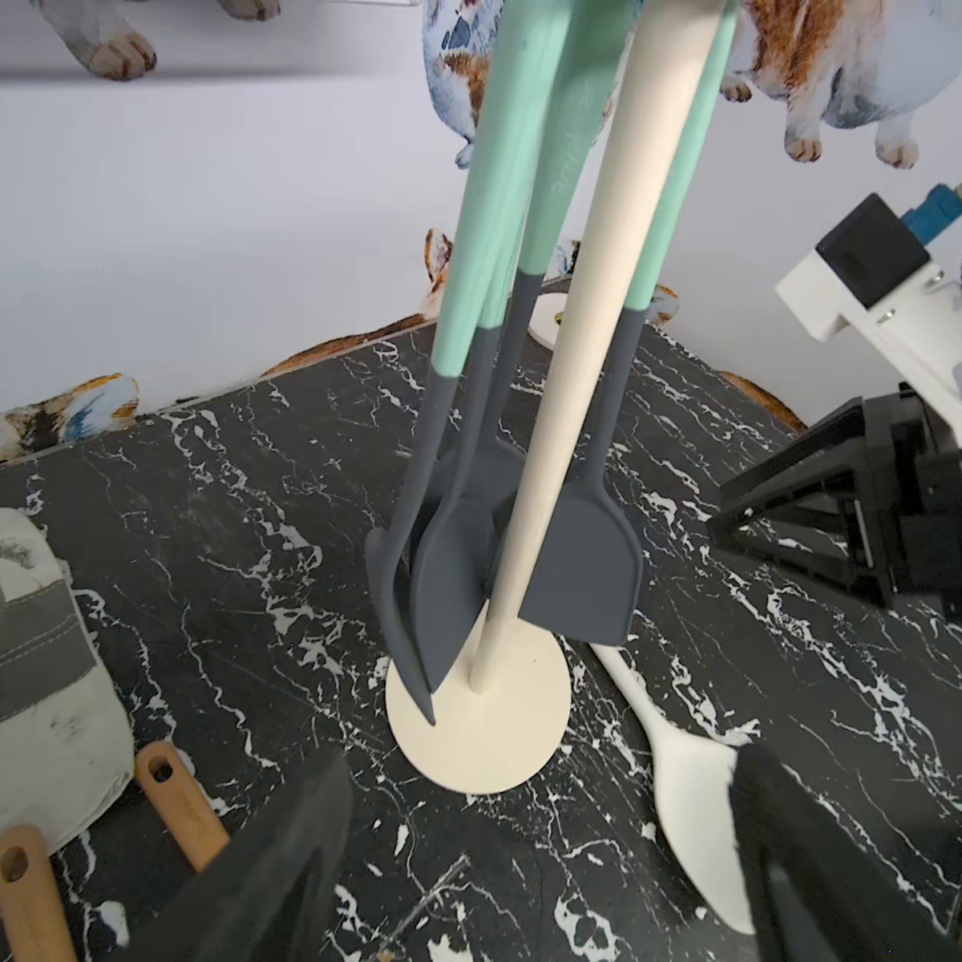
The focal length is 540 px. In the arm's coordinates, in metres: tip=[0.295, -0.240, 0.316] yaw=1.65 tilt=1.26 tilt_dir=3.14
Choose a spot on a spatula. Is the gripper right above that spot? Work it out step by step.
Spatula: pixel (691, 763)
Where the gripper would land: (422, 952)
Offset right in the picture ≈ 0.180 m
Offset up in the picture ≈ 0.101 m
Picture right, in the arm's axes = (cos(yaw), sin(yaw)) = (cos(1.65), sin(1.65)) = (-0.079, 0.997)
Picture up, in the arm's axes = (-sin(yaw), cos(yaw)) = (-0.997, -0.079)
Move = offset right * picture right + offset up * picture up = 0.180 * (-0.079, 0.997) + 0.101 * (-0.997, -0.079) = (-0.115, 0.171) m
Goal = tip + move = (0.295, -0.240) + (-0.115, 0.171) = (0.180, -0.069) m
Distance to move = sqrt((-0.115)^2 + 0.171^2) = 0.206 m
Lined up (within 0.02 m)? 0.206 >= 0.02, so no
